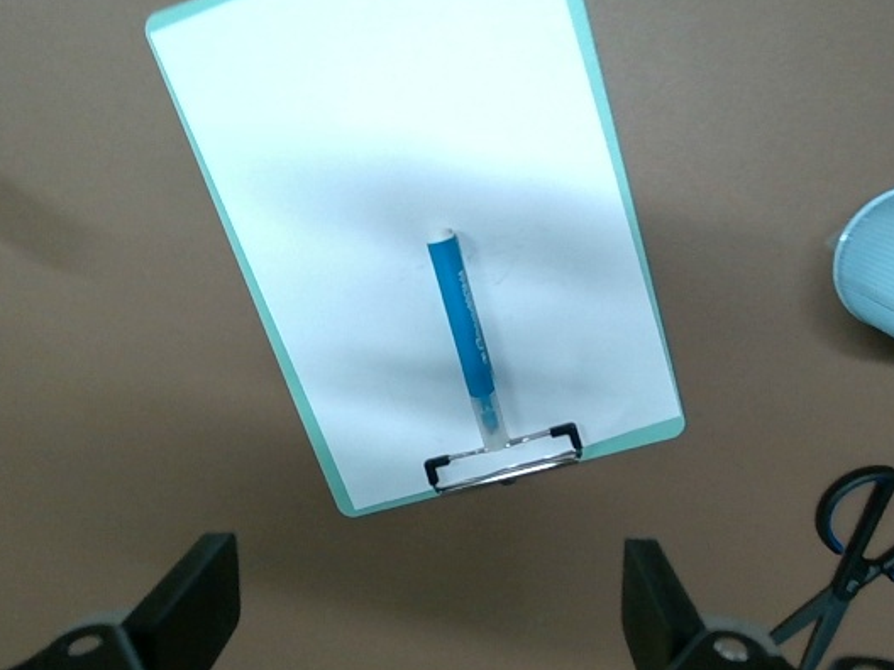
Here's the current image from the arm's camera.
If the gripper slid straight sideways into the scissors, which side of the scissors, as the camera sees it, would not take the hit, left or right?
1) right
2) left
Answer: 1) right
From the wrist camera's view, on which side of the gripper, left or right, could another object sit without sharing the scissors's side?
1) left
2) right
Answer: 1) left
